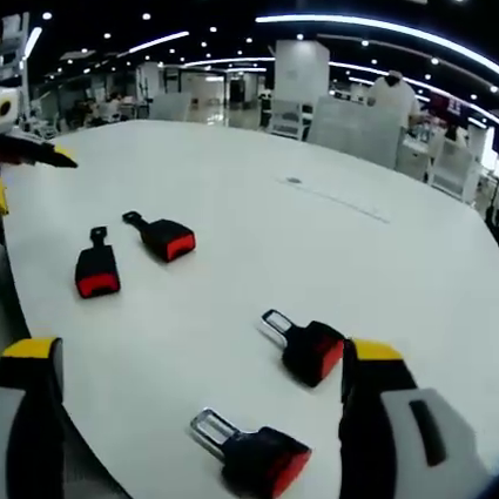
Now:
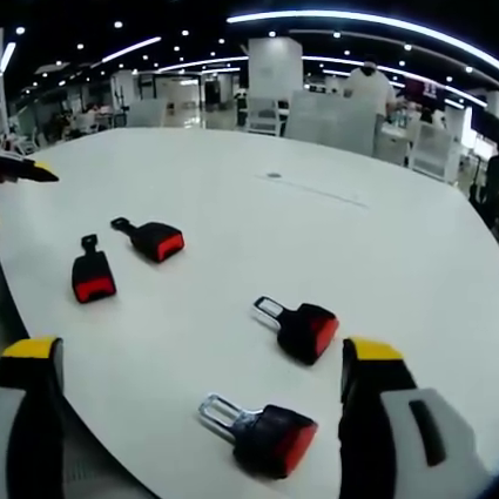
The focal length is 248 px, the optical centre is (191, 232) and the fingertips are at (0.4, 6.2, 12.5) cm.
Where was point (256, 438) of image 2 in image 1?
[247, 459]
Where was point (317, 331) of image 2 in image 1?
[324, 352]
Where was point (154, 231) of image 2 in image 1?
[165, 229]
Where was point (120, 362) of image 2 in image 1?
[118, 365]
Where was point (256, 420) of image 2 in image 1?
[249, 440]
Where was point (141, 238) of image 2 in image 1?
[151, 235]
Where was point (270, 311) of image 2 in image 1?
[278, 326]
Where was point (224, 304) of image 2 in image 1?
[230, 313]
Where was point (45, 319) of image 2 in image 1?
[46, 312]
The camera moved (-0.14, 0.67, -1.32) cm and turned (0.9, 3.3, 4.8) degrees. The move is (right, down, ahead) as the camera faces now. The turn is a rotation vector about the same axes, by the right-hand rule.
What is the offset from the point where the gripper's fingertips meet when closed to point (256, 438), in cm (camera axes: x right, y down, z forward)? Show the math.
Same point in image 1: (247, 459)
Lens distortion: too large to triangulate
Estimated depth ≈ 11.7 cm
Right of the camera ≈ 4.3 cm
Down from the camera ≈ 13.7 cm
From the fingertips = (right, down, depth) − fingertips = (4.3, 13.7, 11.7) − (0.4, 6.2, 12.5) = (3.9, 7.5, -0.8) cm
Between the fingers? no
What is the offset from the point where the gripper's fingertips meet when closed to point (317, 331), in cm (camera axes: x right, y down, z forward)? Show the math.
Same point in image 1: (324, 352)
Lens distortion: too large to triangulate
Estimated depth ≈ 18.3 cm
Right of the camera ≈ 11.0 cm
Down from the camera ≈ 8.6 cm
From the fingertips = (right, down, depth) − fingertips = (11.0, 8.6, 18.3) − (0.4, 6.2, 12.5) = (10.6, 2.4, 5.8) cm
Between the fingers? no
